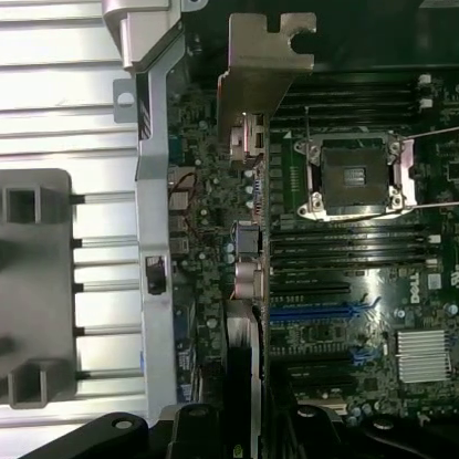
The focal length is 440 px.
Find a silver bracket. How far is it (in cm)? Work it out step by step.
Pixel: (123, 86)
Edge pixels: (124, 79), (124, 122)
Size in pixels = 122 − 79 = 43 px
Actual size ≈ 2.4 cm
Distance = focal length × actual size / size in pixels = 440 × 2.4 / 43 = 24.6 cm
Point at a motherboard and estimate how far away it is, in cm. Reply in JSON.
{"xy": [372, 197], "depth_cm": 37.6}
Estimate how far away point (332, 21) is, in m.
0.280
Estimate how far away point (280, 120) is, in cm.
37.5
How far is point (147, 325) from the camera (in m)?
0.225
